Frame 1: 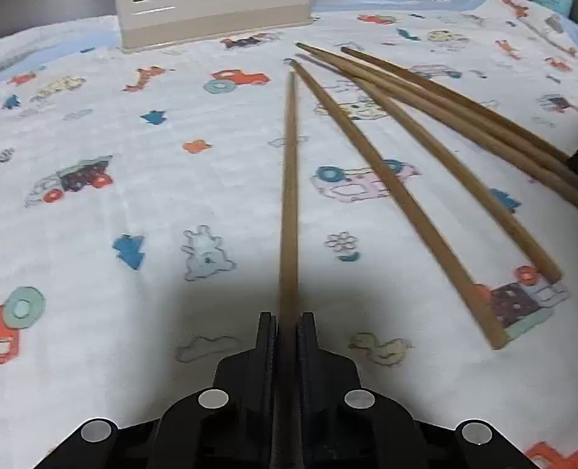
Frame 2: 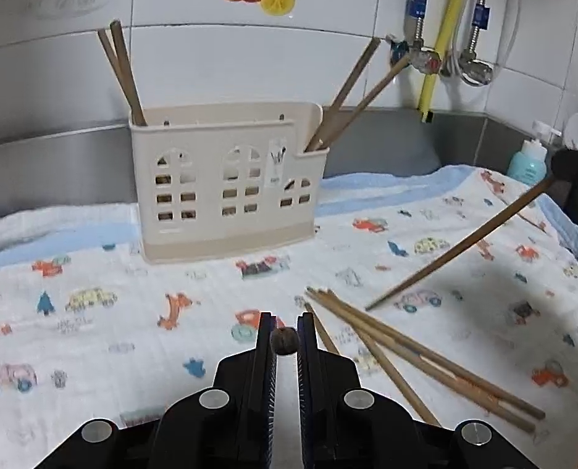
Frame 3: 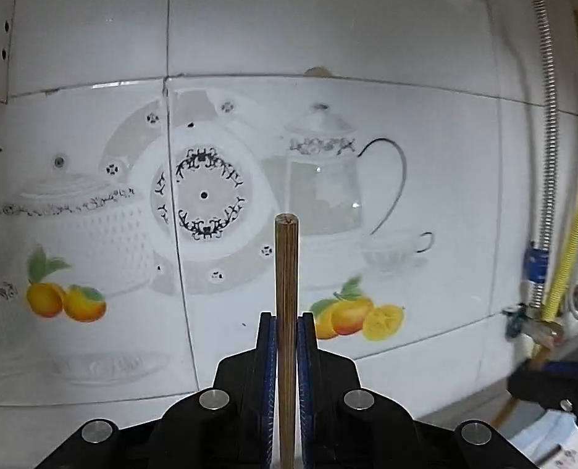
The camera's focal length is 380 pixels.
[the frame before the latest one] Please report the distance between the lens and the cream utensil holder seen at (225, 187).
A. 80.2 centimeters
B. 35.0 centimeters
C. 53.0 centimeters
B.
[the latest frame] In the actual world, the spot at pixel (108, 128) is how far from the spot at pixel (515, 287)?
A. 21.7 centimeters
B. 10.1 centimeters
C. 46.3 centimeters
C.
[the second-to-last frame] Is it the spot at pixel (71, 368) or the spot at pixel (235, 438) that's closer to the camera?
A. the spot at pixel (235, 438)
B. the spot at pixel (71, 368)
A.
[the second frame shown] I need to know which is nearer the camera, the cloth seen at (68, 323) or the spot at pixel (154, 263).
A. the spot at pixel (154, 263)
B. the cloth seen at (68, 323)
B.
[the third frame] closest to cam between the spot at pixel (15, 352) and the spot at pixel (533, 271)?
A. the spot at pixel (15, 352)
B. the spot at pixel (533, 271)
A.
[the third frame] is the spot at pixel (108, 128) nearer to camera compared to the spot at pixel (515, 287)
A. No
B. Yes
B.
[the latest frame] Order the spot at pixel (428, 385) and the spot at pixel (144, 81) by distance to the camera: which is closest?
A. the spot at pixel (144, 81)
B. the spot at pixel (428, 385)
A.
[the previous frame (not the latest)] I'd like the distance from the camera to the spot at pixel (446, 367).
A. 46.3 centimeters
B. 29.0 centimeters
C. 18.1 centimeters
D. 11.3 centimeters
B.
